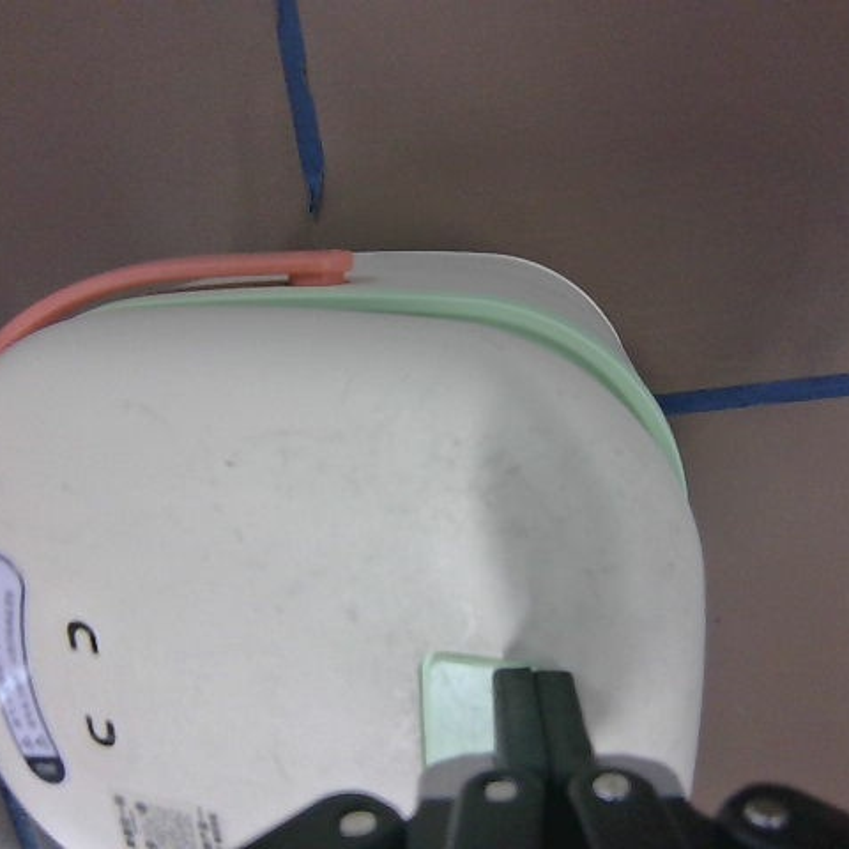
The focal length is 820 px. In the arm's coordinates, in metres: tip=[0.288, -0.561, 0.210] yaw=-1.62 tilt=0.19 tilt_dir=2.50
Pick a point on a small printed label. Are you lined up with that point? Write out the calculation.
Small printed label: pixel (152, 823)
Spot straight below the gripper: (550, 437)
Gap right in the image ≈ -0.097 m
Gap up in the image ≈ -0.050 m
Image right, in the arm's axes = (cos(yaw), sin(yaw)) = (cos(-1.62), sin(-1.62)) = (-0.049, -0.999)
Image up, in the arm's axes = (-sin(yaw), cos(yaw)) = (0.999, -0.049)
Move = gap right · image right + gap up · image up = -0.097 · (-0.049, -0.999) + (-0.050) · (0.999, -0.049) = (-0.045, 0.099) m
Target = tip + move = (0.288, -0.561) + (-0.045, 0.099) = (0.243, -0.462) m
Distance to move = √((-0.045)² + 0.099²) = 0.109 m
Lined up (within 0.02 m)? 0.109 ≥ 0.02, so no
